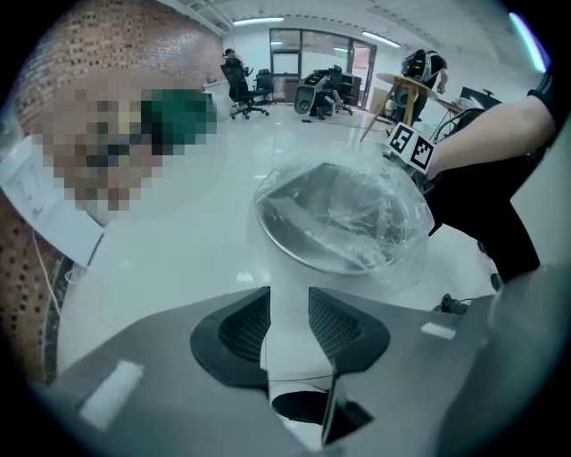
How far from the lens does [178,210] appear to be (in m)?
0.597

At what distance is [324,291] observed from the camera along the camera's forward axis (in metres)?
0.102

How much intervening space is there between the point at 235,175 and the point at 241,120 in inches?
71.76

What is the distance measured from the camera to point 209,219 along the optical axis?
56.1cm

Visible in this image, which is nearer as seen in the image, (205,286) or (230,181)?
(205,286)

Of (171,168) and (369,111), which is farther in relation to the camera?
(369,111)

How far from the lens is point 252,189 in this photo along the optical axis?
27.08 inches

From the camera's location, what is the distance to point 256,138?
47.28 inches

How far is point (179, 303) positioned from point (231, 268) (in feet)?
0.728

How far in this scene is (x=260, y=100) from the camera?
3.304 metres

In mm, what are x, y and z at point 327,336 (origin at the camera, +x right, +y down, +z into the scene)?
(30, 85, 81)

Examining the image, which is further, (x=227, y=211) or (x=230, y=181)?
(x=230, y=181)

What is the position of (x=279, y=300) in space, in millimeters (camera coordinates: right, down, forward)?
(-24, 233, 375)

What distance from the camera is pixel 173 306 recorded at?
0.328m

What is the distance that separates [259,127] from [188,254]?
172.1 cm

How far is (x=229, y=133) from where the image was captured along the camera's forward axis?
1393 mm

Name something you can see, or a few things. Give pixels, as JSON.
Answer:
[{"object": "wastebasket", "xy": [286, 244]}]

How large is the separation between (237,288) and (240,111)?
2.838 meters
